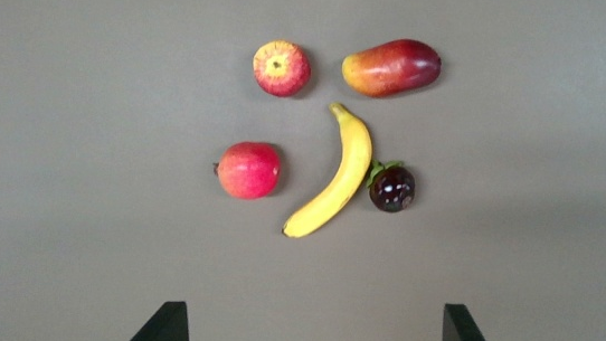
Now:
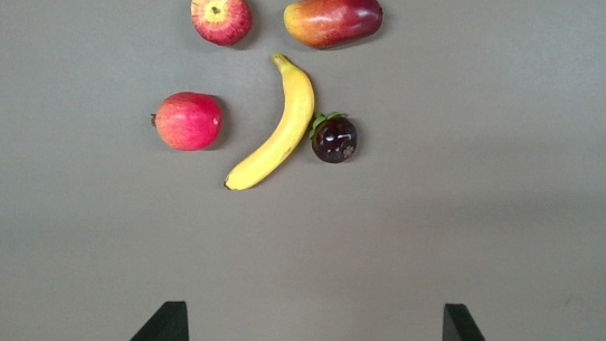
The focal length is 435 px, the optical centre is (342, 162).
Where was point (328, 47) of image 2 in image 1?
[385, 97]
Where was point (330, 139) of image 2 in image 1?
[388, 189]
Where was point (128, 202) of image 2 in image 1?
[189, 247]
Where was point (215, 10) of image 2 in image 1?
[276, 65]
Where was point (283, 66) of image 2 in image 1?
[341, 115]
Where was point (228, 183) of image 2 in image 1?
[286, 231]
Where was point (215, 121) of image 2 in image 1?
[274, 171]
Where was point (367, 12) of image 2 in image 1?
[425, 63]
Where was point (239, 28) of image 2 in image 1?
[299, 81]
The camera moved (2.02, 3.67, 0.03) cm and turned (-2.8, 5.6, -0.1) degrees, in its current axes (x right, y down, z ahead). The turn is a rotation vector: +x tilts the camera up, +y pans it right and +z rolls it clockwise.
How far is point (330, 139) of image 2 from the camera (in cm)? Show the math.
Same point in image 1: (388, 189)
Lens distortion: small
With the camera's turn undone = (388, 189) rotated by (2.8, -5.6, 0.1) degrees = (345, 168)
Disparity in y = 168 − 139 = 29 px
Pixels from centre = 168 − 162 = 6 px
Depth = (focal length × move down − pixels from centre × move ahead) ÷ disparity = (435 × 3.67 − 6 × 0.03) ÷ 29 = (1596.45 − 0.18) ÷ 29 = 1596.27 ÷ 29 = 55.0 cm
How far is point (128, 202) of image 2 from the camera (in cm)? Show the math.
Same point in image 1: (189, 247)
Lens distortion: small
With the camera's turn undone = (189, 247) rotated by (2.8, -5.6, 0.1) degrees = (141, 228)
Disparity in y = 228 − 202 = 26 px
Pixels from centre = 228 − 162 = 66 px
Depth = (focal length × move down − pixels from centre × move ahead) ÷ disparity = (435 × 3.67 − 66 × 0.03) ÷ 26 = (1596.45 − 1.98) ÷ 26 = 1594.47 ÷ 26 = 61.3 cm
